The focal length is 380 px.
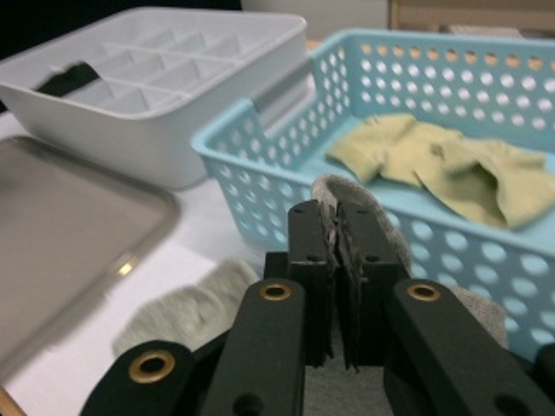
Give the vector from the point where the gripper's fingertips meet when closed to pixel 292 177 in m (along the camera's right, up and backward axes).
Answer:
(-0.007, 0.022, -0.079)

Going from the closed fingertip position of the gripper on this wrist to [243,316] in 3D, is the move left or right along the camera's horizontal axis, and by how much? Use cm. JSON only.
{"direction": "left", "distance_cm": 2.0}

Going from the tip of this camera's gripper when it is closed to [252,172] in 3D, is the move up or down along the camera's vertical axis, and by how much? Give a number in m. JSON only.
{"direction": "up", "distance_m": 0.026}

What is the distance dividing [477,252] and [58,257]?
0.962ft

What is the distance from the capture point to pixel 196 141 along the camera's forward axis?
23.3cm

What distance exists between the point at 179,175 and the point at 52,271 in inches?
4.67

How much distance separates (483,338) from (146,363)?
0.052 m

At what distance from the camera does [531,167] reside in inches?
10.44

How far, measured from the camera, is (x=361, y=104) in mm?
371

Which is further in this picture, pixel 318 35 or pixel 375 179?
pixel 318 35

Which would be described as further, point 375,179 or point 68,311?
point 375,179

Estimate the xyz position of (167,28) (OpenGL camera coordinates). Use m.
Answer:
(-0.155, 0.254, -0.538)

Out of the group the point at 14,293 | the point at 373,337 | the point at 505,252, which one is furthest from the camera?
the point at 14,293

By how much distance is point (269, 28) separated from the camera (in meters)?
0.444

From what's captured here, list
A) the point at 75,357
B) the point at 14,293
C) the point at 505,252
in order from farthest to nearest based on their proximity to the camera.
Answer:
the point at 14,293 → the point at 75,357 → the point at 505,252

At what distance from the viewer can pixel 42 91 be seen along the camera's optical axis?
0.420m

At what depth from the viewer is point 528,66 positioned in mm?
270

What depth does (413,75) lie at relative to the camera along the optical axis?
0.325 m

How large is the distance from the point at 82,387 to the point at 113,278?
7.6 cm

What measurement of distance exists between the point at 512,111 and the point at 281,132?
187 mm

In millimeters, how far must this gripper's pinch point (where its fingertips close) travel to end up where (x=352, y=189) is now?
19

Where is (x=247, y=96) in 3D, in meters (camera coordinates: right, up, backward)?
(-0.027, 0.103, -0.348)

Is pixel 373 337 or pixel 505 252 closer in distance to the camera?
pixel 373 337

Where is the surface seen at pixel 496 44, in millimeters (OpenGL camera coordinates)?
(165, 123, -274)

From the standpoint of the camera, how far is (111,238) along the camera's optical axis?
304 millimetres

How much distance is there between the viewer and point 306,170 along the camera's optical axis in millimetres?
326

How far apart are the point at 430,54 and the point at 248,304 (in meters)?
0.311
